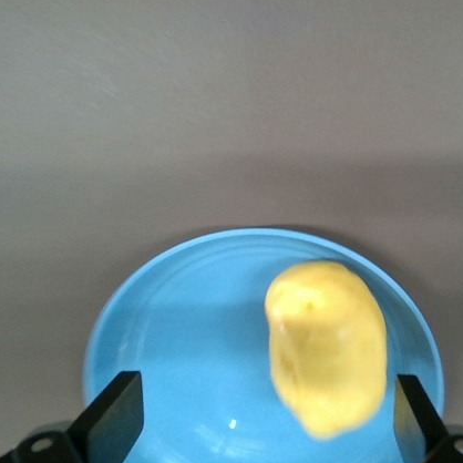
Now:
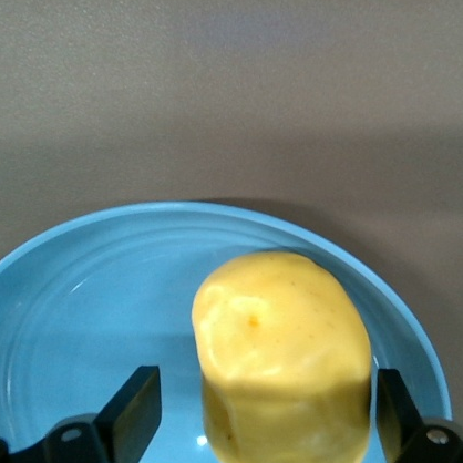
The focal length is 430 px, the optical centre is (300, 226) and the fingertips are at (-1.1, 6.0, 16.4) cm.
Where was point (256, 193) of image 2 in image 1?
[308, 219]
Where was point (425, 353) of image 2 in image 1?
[426, 339]
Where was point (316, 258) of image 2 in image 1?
[349, 266]
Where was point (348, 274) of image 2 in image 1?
[371, 277]
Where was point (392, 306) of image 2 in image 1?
[402, 301]
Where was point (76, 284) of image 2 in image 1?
[188, 277]
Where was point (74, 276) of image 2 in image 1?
[186, 273]
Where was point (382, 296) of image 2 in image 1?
[396, 294]
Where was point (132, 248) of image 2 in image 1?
[225, 257]
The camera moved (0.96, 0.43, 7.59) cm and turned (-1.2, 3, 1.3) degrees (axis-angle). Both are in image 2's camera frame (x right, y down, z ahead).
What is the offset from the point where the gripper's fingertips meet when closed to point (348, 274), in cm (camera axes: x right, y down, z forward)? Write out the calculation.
Match in image 1: (371, 277)
Lens distortion: small
Corrected for the turn = (371, 277) rotated by (1.2, -3, -1.3) degrees = (349, 266)
Shift in y = 266 - 274 = -8 px, too small to triangulate
Depth ≈ 15.6 cm
Right of the camera = (x - centre x) * depth / focal length = (348 - 300) * 15.6 / 430 = 1.7 cm
Down from the camera = (y - centre y) * depth / focal length = (274 - 226) * 15.6 / 430 = 1.7 cm
From the fingertips = (right, down, depth) - fingertips = (1.7, 1.7, 15.6) - (-1.1, 6.0, 16.4) = (2.8, -4.3, -0.8) cm
Would the fingertips close on that exact spot? no
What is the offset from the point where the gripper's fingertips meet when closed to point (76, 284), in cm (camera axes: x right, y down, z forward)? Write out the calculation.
Match in image 1: (188, 277)
Lens distortion: small
Corrected for the turn = (188, 277) rotated by (1.2, -3, -1.3) degrees = (165, 271)
Shift in x = 165 - 76 = 89 px
Pixels from centre = 165 - 300 = -135 px
Depth = (focal length * move right - pixels from centre * move ahead) / shift = (430 * 0.96 - (-135) * 7.59) / 89 = (412.8 - (-1024.65)) / 89 = 1437.45 / 89 = 16.2 cm
Right of the camera = (x - centre x) * depth / focal length = (76 - 300) * 16.2 / 430 = -8.4 cm
Down from the camera = (y - centre y) * depth / focal length = (284 - 226) * 16.2 / 430 = 2.2 cm
From the fingertips = (right, down, depth) - fingertips = (-8.4, 2.2, 16.2) - (-1.1, 6.0, 16.4) = (-7.3, -3.8, -0.2) cm
Would the fingertips close on that exact spot? no
